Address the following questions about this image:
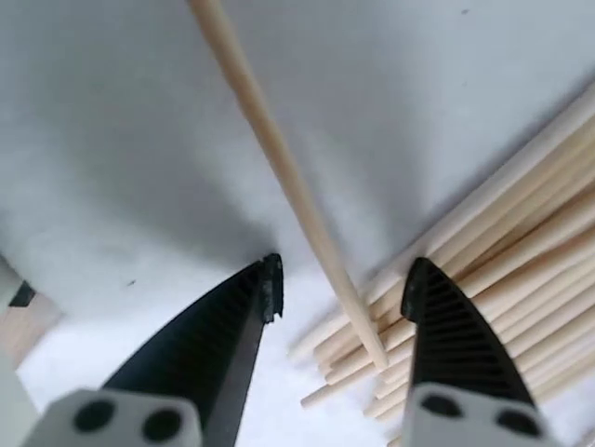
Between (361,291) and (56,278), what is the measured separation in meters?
0.099

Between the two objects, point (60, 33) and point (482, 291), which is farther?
point (482, 291)

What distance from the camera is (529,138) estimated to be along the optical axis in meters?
0.139

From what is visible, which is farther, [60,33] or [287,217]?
[287,217]

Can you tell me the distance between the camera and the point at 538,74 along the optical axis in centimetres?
12.9

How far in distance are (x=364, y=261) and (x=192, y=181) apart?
66mm

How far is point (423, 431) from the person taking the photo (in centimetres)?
7.3

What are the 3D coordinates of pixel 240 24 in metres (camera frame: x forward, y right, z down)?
(0.103, -0.013, -0.046)

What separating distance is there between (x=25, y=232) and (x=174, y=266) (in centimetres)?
4.1

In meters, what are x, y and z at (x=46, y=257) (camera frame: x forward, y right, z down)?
(0.120, -0.069, 0.012)

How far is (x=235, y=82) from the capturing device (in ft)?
0.356

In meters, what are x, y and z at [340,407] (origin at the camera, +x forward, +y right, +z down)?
(0.183, 0.021, 0.083)

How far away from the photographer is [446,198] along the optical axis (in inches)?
5.64

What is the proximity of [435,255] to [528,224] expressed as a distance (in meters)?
0.034

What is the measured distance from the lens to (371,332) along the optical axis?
15.4 cm

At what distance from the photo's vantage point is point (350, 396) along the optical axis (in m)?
0.181

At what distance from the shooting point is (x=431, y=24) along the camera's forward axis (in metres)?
0.113

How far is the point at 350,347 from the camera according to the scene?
0.167 m

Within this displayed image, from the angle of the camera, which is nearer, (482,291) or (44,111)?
(44,111)

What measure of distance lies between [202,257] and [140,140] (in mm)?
41
